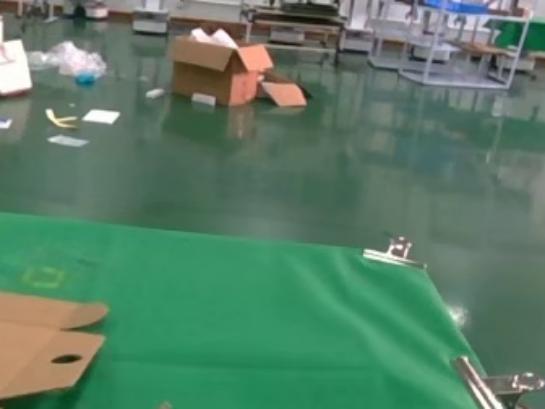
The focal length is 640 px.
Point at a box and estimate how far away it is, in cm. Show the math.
Location: (210, 68)
Edges: (173, 66), (258, 77)
Span in the image = sqrt((258 - 173)^2 + (77 - 66)^2) = 86 px
Real span ≈ 59.0 cm
Distance = focal length * real span / span in the image = 640 * 59.0 / 86 = 439.1 cm
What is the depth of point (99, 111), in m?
4.01
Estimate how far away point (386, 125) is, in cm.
414.0
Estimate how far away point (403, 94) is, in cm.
489.1
